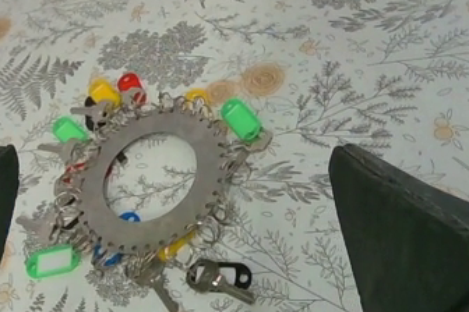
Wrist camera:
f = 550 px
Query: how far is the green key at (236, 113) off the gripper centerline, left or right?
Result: Right by 0.051 m.
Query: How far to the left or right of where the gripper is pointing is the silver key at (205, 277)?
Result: Right by 0.021 m.
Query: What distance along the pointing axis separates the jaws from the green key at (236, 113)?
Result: 0.208 m.
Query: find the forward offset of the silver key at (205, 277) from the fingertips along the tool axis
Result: 0.067 m.
